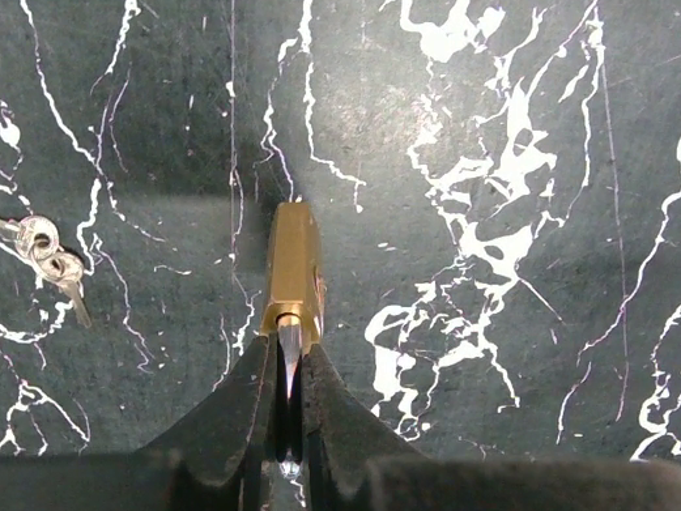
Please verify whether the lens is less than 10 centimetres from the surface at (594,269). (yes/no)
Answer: No.
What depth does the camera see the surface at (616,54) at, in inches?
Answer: 7.2 inches.
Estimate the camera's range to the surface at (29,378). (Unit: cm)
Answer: 21.6 centimetres.
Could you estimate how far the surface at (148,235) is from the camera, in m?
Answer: 0.191 metres.
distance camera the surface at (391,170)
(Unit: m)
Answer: 0.192 metres.
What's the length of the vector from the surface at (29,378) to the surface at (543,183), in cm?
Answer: 20.9 centimetres.
